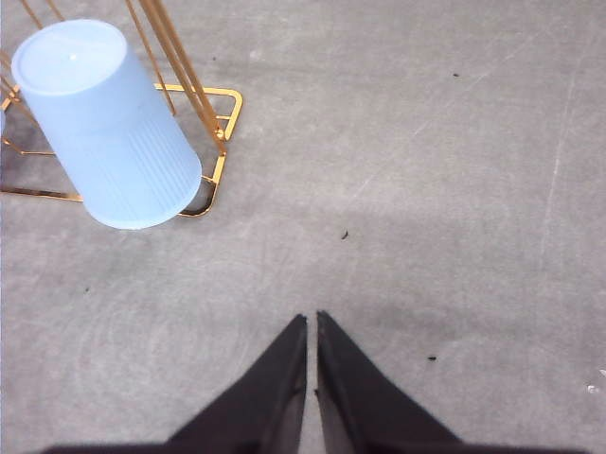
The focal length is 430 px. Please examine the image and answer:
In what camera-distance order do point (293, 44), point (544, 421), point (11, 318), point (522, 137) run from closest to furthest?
point (544, 421)
point (11, 318)
point (522, 137)
point (293, 44)

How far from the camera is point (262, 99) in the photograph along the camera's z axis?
388 millimetres

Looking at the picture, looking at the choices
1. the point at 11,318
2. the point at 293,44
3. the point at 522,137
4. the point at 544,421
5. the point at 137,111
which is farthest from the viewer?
the point at 293,44

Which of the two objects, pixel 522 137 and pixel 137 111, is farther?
pixel 522 137

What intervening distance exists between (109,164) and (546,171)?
305mm

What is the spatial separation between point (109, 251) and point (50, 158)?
0.387 ft

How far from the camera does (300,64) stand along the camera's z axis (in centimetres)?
40.3

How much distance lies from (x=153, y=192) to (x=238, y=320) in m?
0.103

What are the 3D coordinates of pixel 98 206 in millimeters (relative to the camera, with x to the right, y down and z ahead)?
(-136, -12, 276)

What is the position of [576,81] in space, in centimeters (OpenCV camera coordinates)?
(22.4, -12.2, 36.3)

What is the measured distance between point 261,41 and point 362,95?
4.80 inches

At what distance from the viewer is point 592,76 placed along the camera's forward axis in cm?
36.5

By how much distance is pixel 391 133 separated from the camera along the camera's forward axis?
358mm

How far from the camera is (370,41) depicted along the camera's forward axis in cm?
40.8

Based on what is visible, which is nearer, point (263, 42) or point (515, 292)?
point (515, 292)

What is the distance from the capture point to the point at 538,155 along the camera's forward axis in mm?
335

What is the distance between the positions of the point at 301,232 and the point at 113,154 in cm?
14.1

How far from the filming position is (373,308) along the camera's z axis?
0.961 ft

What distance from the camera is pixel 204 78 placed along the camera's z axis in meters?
0.406

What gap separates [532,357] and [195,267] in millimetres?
236

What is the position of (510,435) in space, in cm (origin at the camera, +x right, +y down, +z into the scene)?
(11.7, 12.3, 25.2)

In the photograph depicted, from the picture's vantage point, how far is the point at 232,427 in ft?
0.228

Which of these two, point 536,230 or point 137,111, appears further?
point 536,230
